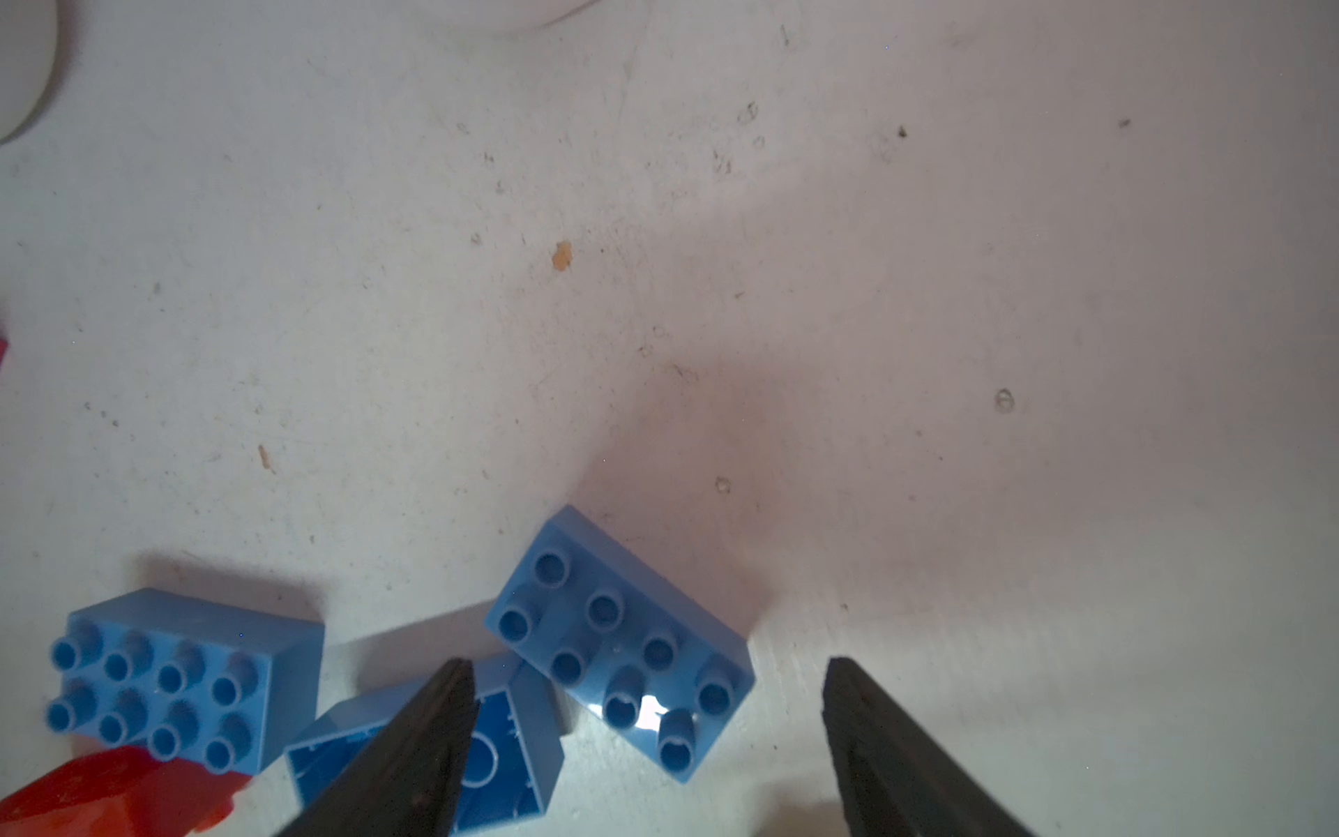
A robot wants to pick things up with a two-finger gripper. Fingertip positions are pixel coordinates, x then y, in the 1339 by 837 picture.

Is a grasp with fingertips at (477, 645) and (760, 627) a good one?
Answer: No

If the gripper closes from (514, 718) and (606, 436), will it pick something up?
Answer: No

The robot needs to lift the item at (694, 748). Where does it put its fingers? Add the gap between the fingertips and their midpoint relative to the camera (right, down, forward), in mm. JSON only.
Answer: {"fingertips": [[529, 494], [699, 773]], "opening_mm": 86, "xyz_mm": [-8, 57, 131]}

